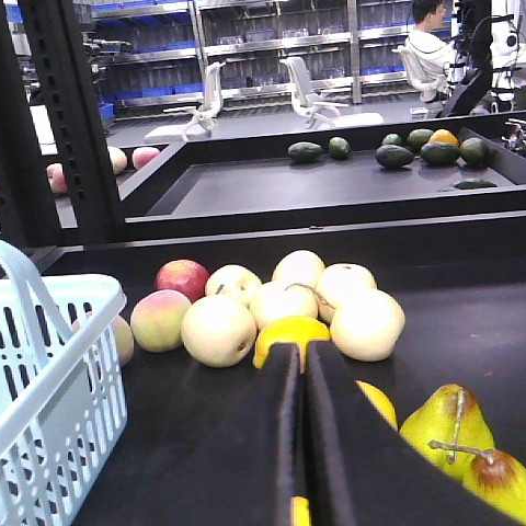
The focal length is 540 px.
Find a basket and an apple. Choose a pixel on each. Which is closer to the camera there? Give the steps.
Basket: at (38, 413), depth ~ 38.2 cm
Apple: at (218, 328), depth ~ 60.7 cm
Comparison: 38.2 < 60.7
Closer to the camera: basket
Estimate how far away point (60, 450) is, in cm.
41.4
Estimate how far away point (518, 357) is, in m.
0.60
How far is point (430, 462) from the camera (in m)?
0.07
